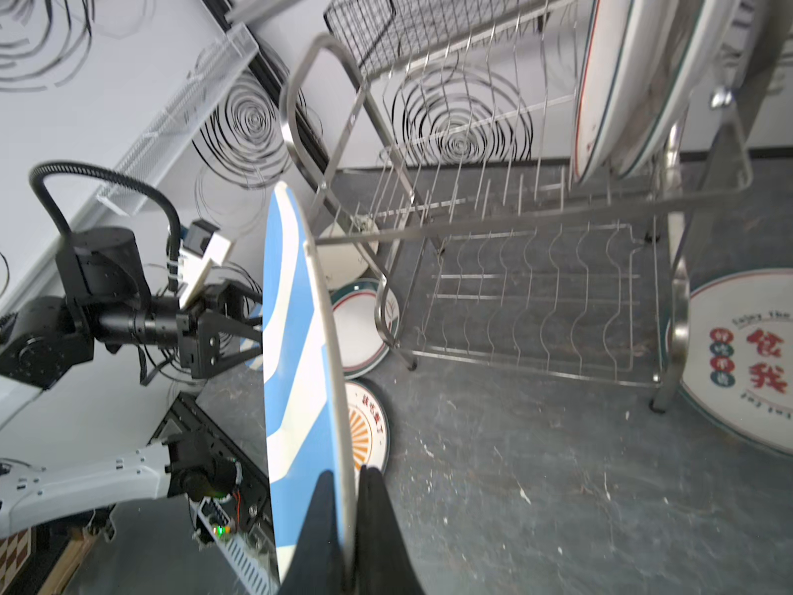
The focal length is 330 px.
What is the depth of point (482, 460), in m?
0.444
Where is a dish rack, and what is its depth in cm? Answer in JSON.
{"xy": [538, 269], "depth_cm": 53.3}
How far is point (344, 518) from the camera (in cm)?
7.1
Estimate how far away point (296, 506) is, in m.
0.161
